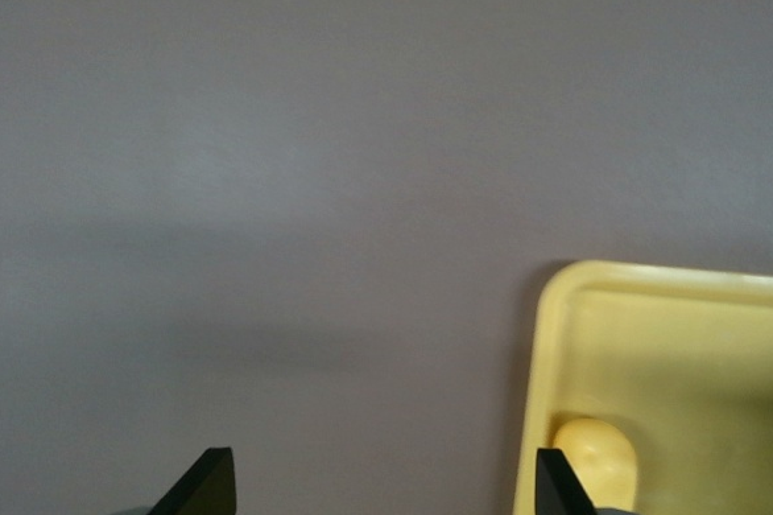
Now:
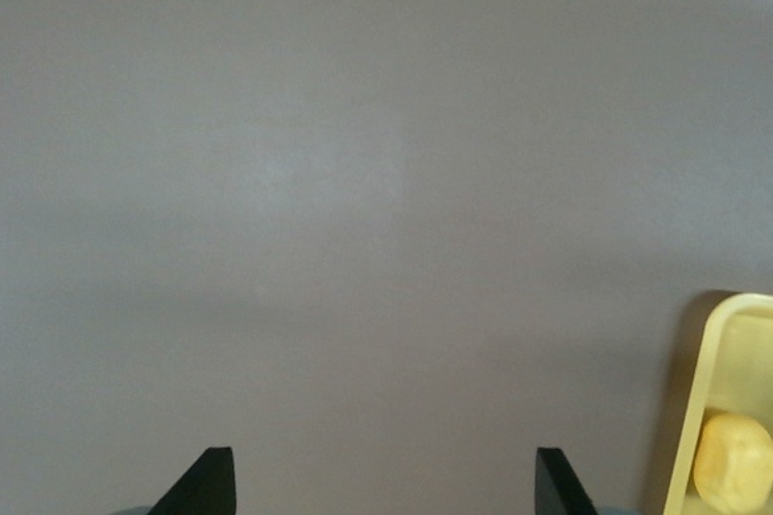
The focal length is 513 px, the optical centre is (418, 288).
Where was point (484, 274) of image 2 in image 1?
[273, 255]
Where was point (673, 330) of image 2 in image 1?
[509, 315]
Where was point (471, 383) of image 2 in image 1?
[271, 394]
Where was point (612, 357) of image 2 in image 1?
[438, 353]
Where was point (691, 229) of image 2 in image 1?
[519, 183]
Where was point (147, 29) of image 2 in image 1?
out of view
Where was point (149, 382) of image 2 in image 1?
out of view
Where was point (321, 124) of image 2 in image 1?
[63, 78]
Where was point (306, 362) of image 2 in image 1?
[78, 377]
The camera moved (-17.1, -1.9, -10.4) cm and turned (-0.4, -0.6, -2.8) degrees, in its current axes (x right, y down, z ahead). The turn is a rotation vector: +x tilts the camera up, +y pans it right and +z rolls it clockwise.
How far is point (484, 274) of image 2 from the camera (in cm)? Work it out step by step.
In image 1: (273, 255)
Lens distortion: small
Corrected for the turn = (273, 255) rotated by (0.4, 0.6, 2.8) degrees = (281, 245)
Parallax in x = 281 - 484 = -203 px
Pixels from centre = 281 - 418 = -137 px
Depth = (focal length * move right - pixels from centre * move ahead) / parallax = (513 * (-17.1) - (-137) * (-10.4)) / (-203) = (-8772.3 - 1424.8) / (-203) = -10197.1 / (-203) = 50.2 cm
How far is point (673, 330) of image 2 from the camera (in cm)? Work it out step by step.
In image 1: (509, 315)
Lens distortion: small
Corrected for the turn = (509, 315) rotated by (0.4, 0.6, 2.8) degrees = (513, 316)
Parallax in x = 513 - 673 = -160 px
Pixels from centre = 513 - 418 = 95 px
Depth = (focal length * move right - pixels from centre * move ahead) / parallax = (513 * (-17.1) - 95 * (-10.4)) / (-160) = (-8772.3 - (-988)) / (-160) = -7784.3 / (-160) = 48.7 cm
